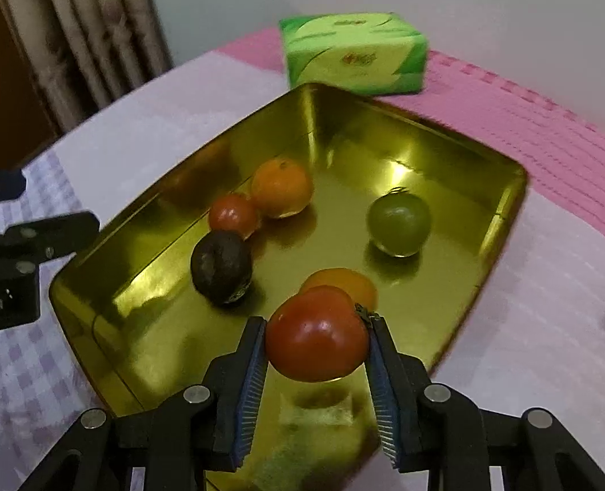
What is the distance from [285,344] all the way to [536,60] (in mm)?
371

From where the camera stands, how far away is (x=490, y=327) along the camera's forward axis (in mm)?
169

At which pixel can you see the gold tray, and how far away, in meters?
(438, 135), 0.204 meters

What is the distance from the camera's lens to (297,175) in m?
0.210

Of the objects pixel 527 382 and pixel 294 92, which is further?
pixel 294 92

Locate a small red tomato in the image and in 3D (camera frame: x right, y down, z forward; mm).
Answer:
(233, 214), at (-40, -18, 203)

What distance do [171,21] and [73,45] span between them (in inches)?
11.59

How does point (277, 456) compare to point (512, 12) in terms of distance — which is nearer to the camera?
point (277, 456)

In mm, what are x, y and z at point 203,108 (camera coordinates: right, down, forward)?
(-101, -137, 326)

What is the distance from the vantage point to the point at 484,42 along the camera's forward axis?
0.304m

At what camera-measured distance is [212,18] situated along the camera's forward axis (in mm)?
662

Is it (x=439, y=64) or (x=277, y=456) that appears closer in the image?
(x=277, y=456)

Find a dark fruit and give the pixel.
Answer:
(222,266)

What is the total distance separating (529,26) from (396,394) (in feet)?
1.221

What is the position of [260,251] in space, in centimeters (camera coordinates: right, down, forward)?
(-2.5, 0.4, 21.5)

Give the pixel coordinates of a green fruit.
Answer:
(399, 220)

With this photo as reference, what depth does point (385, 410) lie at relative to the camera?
0.273ft

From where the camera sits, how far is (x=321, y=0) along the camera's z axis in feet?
1.420

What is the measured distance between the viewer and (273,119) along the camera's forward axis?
0.783 ft

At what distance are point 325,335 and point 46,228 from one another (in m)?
0.118

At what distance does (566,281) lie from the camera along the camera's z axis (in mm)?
176
